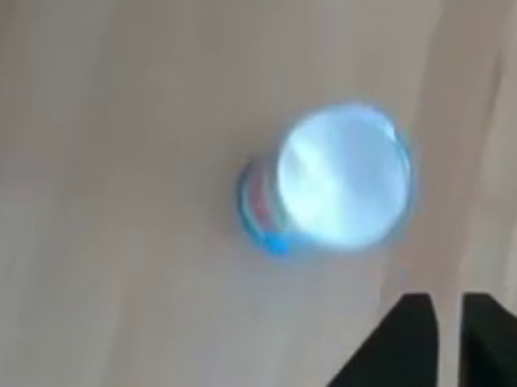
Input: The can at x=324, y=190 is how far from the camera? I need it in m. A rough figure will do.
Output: approx. 0.34 meters
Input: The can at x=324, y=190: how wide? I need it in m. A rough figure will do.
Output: approx. 0.06 meters
